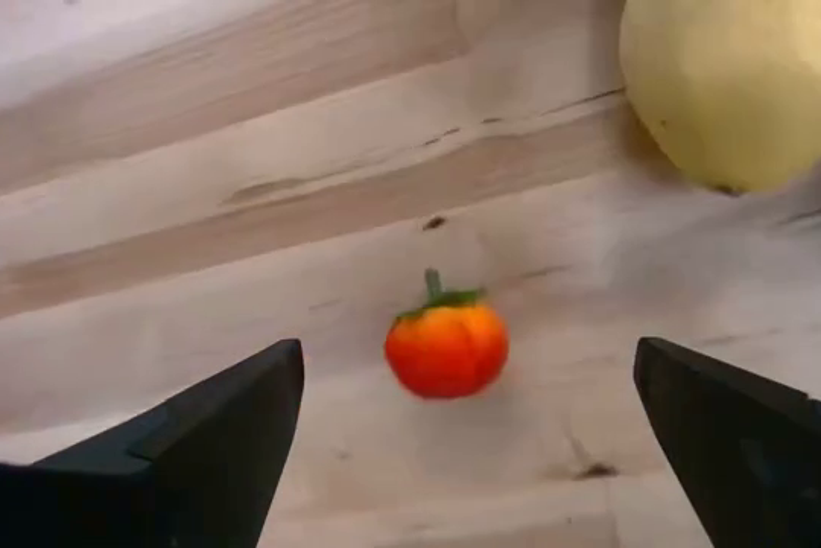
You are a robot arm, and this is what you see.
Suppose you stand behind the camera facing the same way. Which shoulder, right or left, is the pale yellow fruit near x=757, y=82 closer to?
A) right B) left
A)
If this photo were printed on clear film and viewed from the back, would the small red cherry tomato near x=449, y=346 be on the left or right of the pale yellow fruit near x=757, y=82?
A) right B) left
A)
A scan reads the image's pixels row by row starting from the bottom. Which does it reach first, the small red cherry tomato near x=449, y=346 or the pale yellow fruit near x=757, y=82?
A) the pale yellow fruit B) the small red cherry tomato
B)
